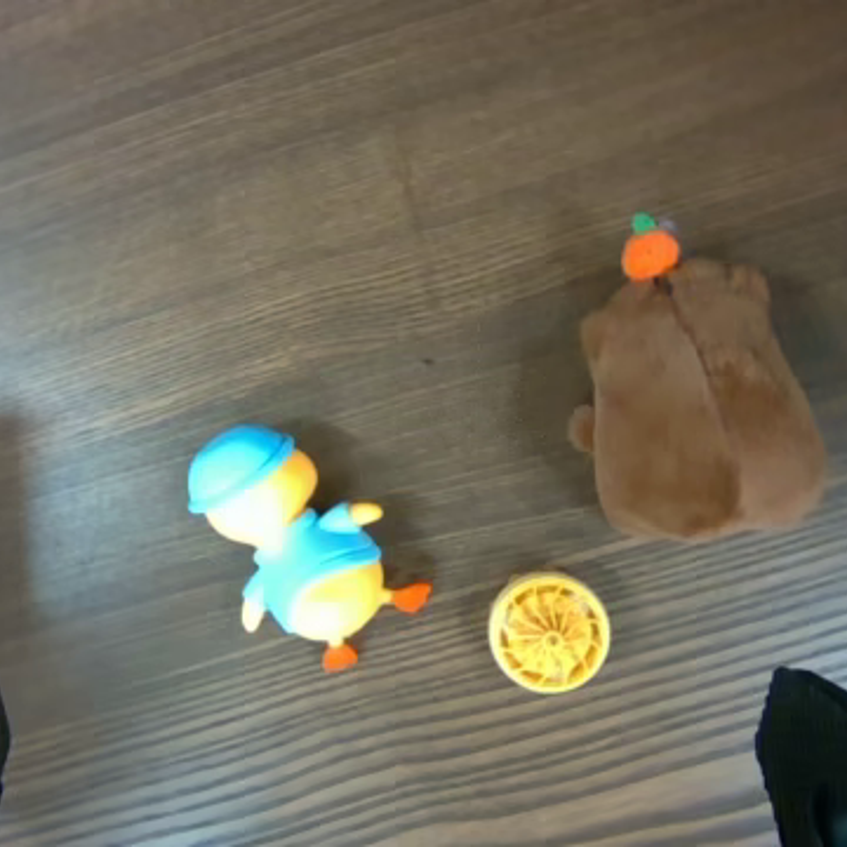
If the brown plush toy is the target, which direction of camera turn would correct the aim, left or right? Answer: Right
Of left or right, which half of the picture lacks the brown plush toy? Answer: Left
